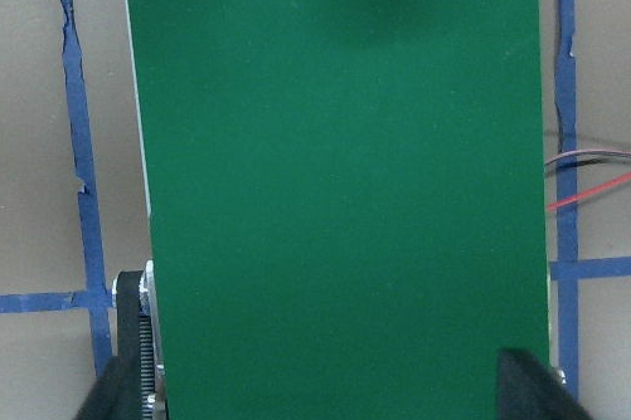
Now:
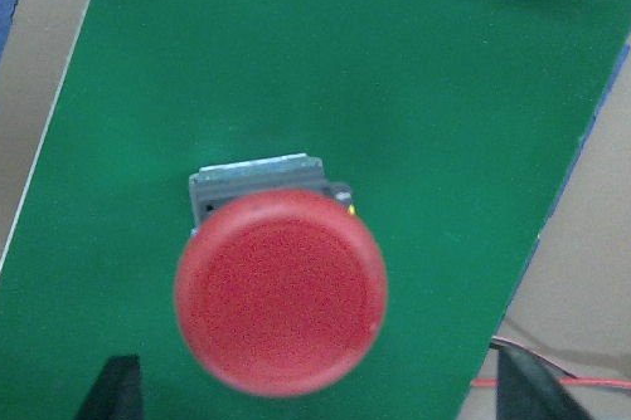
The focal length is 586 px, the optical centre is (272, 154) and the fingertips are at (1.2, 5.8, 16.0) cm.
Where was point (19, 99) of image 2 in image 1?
[115, 137]
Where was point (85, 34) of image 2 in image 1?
[138, 61]
